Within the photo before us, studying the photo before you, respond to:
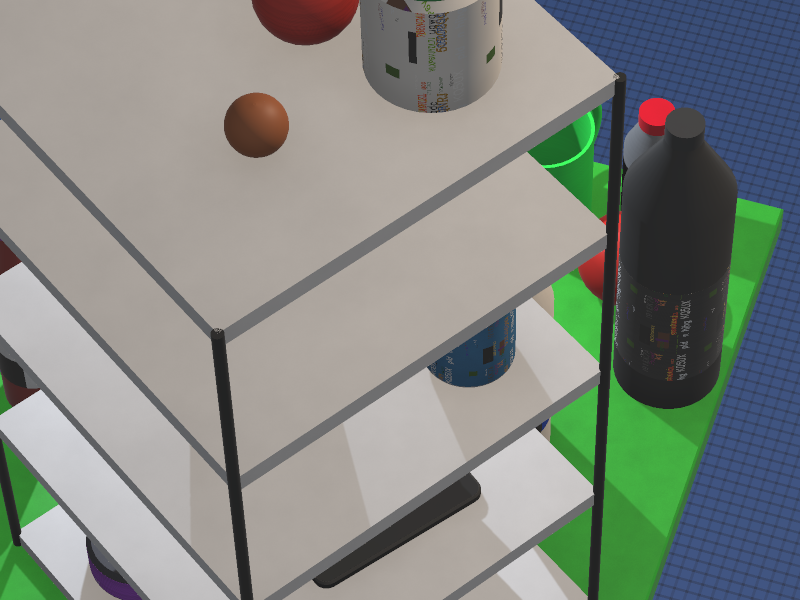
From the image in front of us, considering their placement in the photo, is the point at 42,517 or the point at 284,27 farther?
the point at 42,517

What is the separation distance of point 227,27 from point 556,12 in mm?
1893

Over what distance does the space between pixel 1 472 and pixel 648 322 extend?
519 mm

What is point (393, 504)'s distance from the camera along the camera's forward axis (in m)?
2.199

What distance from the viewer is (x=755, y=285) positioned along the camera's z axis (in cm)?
271.3

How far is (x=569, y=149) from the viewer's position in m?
2.746

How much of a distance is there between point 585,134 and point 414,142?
73.6 cm

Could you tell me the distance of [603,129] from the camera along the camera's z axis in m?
3.794

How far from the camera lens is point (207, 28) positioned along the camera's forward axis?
2.044 m

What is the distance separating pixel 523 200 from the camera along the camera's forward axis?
2.155m

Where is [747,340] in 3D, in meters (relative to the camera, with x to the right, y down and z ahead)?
(0.388, 0.045, 3.607)

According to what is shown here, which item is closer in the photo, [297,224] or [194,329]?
[297,224]

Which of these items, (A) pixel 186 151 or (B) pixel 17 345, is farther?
(B) pixel 17 345

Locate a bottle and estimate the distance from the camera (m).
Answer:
(674,267), 2.486 m

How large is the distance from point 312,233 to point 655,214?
564mm

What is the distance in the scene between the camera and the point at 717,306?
8.372 ft

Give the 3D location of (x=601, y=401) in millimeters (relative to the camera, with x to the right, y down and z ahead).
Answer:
(143, 72, 2289)

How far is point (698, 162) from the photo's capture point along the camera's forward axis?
2.430m
